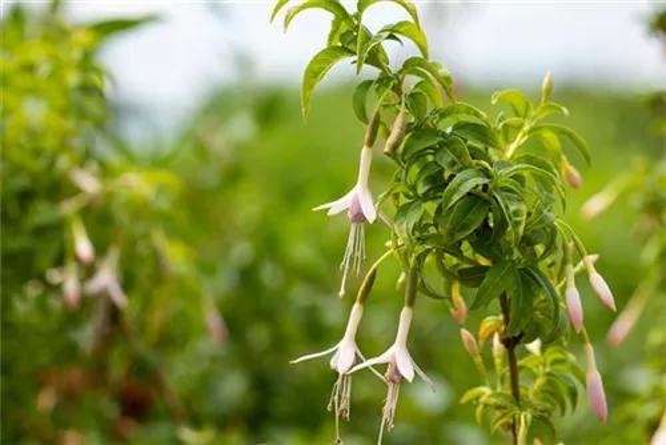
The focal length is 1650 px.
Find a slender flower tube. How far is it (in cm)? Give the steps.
Location: (356, 217)
Edge pixels: (342, 296), (364, 147)
Size in the image = √((364 - 342)² + (296 - 147)²) = 151 px
Real size ≈ 5.2 cm
Distance = focal length · real size / size in the image = 1650 · 5.2 / 151 = 56.8 cm
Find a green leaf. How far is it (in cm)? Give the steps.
Location: (320, 72)
Edge pixels: (303, 117), (336, 47)
Size in the image = √((336 - 303)² + (117 - 47)²) = 77 px
Real size ≈ 2.7 cm
Distance = focal length · real size / size in the image = 1650 · 2.7 / 77 = 57.9 cm
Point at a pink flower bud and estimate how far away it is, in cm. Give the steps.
Location: (597, 396)
Edge pixels: (592, 371), (602, 423)
Size in the image = √((602 - 592)² + (423 - 371)²) = 53 px
Real size ≈ 1.9 cm
Distance = focal length · real size / size in the image = 1650 · 1.9 / 53 = 59.2 cm
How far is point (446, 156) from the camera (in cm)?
55.9
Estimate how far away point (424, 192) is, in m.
0.566
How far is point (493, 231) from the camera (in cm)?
56.3
